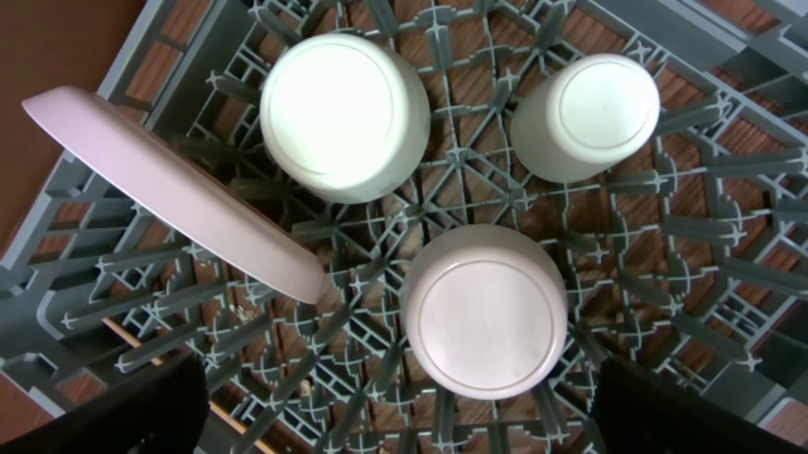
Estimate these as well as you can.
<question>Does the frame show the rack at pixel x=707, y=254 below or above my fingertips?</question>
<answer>Above</answer>
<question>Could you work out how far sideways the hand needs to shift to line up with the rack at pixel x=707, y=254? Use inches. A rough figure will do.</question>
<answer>9 in right</answer>
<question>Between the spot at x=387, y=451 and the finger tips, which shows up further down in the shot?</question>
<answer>The spot at x=387, y=451</answer>
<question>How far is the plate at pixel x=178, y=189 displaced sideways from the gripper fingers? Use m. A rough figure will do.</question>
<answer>0.09 m left</answer>
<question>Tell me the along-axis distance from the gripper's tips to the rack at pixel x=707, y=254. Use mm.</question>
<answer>About 201 mm</answer>
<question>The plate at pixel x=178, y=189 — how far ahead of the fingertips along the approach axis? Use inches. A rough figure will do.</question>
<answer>About 4 in</answer>
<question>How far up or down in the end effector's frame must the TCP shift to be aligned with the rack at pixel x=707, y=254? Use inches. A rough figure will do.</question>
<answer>3 in down</answer>
